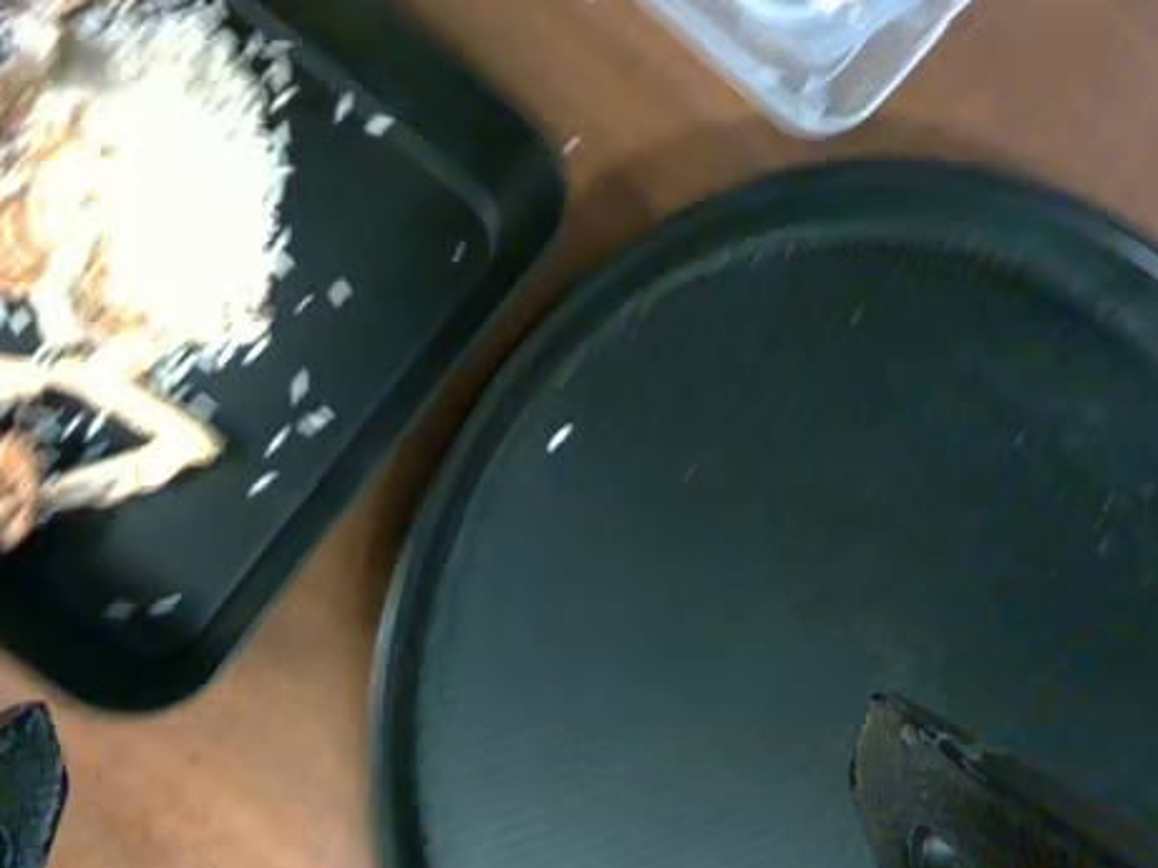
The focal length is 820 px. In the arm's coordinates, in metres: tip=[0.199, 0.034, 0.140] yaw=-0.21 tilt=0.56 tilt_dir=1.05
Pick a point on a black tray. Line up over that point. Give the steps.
Black tray: at (421, 205)
Spot straight below the gripper: (365, 608)
Gap right in the image ≈ 0.015 m
Gap up in the image ≈ 0.123 m
Image right, in the arm's axes = (cos(yaw), sin(yaw)) = (cos(-0.21), sin(-0.21)) = (0.978, -0.208)
Image up, in the arm's axes = (-sin(yaw), cos(yaw)) = (0.208, 0.978)
Move = gap right × image right + gap up × image up = 0.015 × (0.978, -0.208) + 0.123 × (0.208, 0.978) = (0.040, 0.117) m
Goal = tip + move = (0.199, 0.034) + (0.040, 0.117) = (0.239, 0.151) m
Distance to move = √(0.040² + 0.117²) = 0.124 m
Already lined up (within 0.02 m)? 0.124 ≥ 0.02, so no
